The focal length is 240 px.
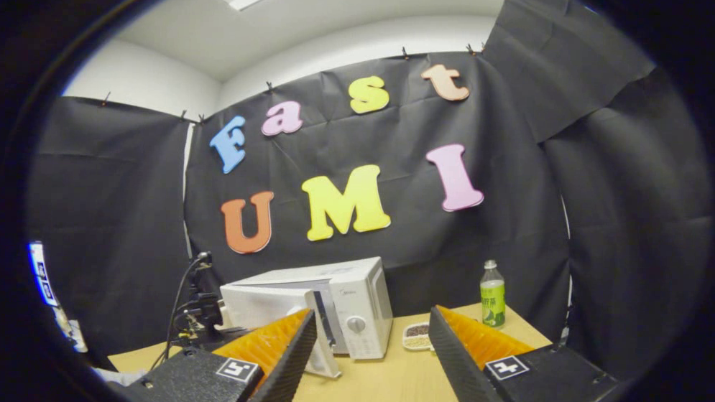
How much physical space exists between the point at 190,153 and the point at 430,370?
5.159 ft

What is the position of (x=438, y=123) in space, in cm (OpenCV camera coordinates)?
(33.1, -37.3, 86.8)

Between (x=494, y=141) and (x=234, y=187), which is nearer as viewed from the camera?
(x=494, y=141)

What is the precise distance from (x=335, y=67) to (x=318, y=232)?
104.0 centimetres

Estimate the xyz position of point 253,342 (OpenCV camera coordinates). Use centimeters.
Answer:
(-5.4, 7.9, 8.7)

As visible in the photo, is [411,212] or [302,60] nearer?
[411,212]

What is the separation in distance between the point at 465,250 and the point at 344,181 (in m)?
0.562

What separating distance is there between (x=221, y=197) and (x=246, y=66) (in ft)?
4.192

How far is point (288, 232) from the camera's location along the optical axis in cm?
95.1

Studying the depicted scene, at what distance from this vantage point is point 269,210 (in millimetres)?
992

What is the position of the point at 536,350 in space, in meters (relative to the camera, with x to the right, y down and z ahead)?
(0.078, 0.071, 0.055)

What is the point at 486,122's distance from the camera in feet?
2.621

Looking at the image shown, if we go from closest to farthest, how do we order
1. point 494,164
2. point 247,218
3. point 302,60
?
point 494,164 < point 247,218 < point 302,60

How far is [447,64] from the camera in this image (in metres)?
0.917

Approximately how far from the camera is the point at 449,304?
28.33 inches

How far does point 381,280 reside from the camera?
646 mm

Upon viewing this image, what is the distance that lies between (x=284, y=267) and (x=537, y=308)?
110.0 centimetres

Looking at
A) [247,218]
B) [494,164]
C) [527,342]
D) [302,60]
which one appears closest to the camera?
[527,342]

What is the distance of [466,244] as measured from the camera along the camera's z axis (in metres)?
0.750

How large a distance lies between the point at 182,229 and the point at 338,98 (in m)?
1.114

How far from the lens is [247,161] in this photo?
1056 millimetres

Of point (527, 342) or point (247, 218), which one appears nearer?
point (527, 342)

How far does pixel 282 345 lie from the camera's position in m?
0.089
